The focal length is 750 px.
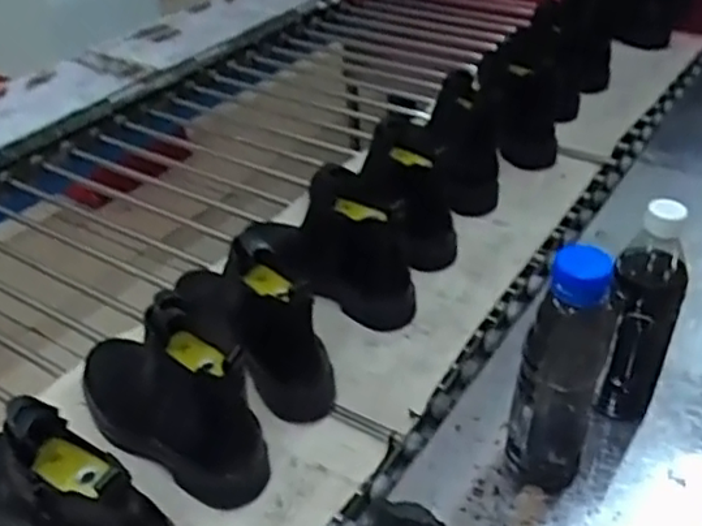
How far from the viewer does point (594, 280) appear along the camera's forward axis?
511 millimetres

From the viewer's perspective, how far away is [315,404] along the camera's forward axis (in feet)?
2.428

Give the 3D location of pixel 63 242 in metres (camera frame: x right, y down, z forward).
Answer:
(-0.385, -0.027, 1.007)

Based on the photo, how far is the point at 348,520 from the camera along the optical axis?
25.01 inches

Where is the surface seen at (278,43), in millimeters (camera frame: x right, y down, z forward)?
(-157, -472, 1619)

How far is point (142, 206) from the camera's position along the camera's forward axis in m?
1.066

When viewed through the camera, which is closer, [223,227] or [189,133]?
[223,227]

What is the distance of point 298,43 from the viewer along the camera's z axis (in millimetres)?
1629

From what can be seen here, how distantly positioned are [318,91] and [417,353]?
2.406ft

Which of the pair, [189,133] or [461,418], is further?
[189,133]

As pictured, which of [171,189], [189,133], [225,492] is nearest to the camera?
[225,492]

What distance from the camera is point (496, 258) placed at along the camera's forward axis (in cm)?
93.2

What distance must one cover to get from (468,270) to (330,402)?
0.269 m

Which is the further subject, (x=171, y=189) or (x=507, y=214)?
(x=171, y=189)

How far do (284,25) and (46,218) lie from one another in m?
0.827

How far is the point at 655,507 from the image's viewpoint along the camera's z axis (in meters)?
0.616

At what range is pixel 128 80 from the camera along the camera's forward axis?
1352mm

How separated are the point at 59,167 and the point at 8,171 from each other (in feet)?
0.239

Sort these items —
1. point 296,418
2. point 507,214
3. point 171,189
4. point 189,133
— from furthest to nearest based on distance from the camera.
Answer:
point 189,133 → point 171,189 → point 507,214 → point 296,418

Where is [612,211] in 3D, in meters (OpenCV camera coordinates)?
(0.351, -0.069, 1.008)

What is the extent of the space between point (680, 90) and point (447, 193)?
23.02 inches

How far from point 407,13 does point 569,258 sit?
1.295 meters

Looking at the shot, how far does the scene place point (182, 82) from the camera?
55.62 inches
